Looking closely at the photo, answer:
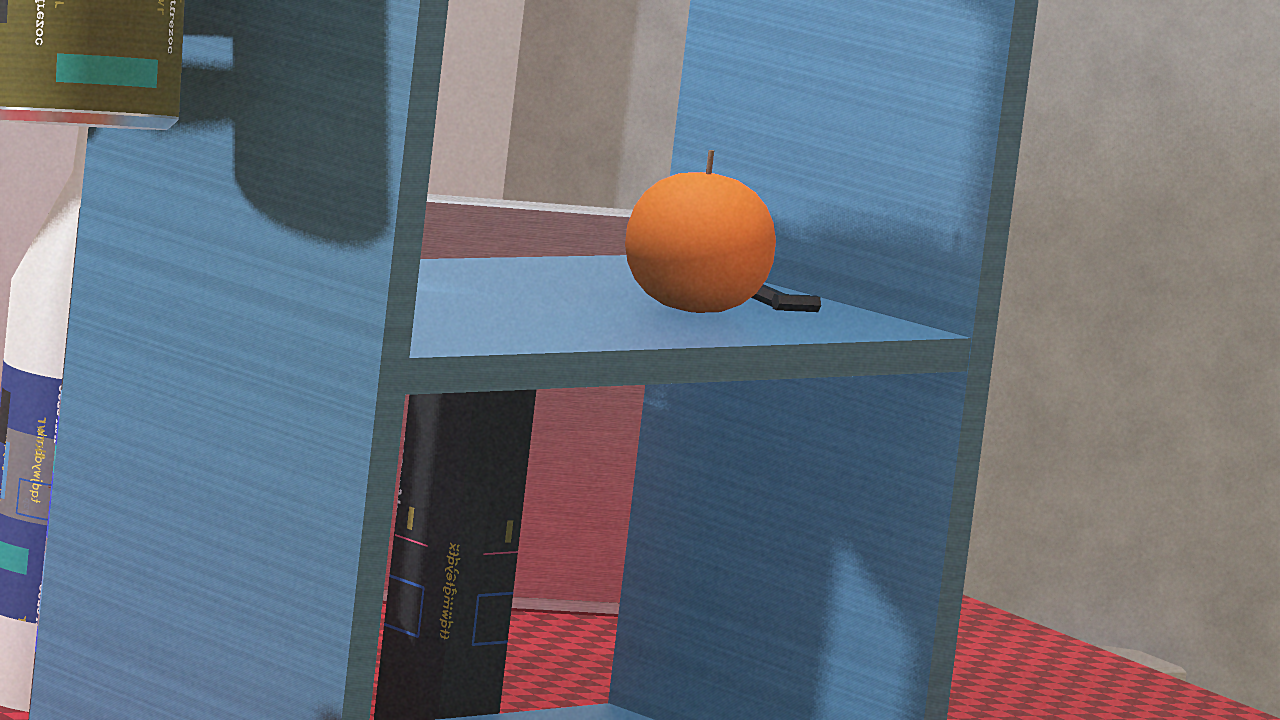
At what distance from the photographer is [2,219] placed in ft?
10.321

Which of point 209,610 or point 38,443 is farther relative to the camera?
point 38,443

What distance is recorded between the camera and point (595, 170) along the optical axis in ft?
16.479

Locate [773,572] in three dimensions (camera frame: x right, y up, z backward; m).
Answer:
(0.059, -0.094, -2.432)

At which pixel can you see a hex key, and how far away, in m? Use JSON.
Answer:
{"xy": [787, 300], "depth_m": 2.353}

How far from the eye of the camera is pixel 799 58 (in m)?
2.411

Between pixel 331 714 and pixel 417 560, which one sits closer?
pixel 331 714

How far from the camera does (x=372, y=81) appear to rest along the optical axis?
83.20 inches

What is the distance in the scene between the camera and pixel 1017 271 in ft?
16.327

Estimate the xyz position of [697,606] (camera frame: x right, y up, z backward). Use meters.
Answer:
(0.026, -0.111, -2.468)

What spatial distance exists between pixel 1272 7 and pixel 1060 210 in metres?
0.264

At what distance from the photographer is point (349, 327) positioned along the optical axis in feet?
6.979

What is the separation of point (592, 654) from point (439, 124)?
687 millimetres

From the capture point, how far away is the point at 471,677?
2460 mm

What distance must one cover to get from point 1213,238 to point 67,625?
9.163ft

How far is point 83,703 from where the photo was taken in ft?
7.406

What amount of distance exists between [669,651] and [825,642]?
0.100m

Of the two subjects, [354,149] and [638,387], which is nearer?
[354,149]
